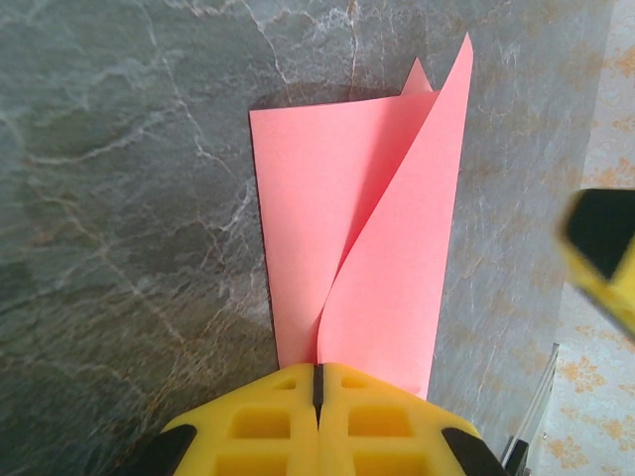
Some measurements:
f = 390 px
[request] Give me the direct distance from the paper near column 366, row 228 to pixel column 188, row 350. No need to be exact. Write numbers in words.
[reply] Five centimetres.
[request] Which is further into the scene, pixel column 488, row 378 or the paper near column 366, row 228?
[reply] Pixel column 488, row 378.
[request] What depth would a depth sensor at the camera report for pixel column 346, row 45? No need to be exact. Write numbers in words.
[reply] Nine centimetres.
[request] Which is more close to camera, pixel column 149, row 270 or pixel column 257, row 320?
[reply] Pixel column 149, row 270.
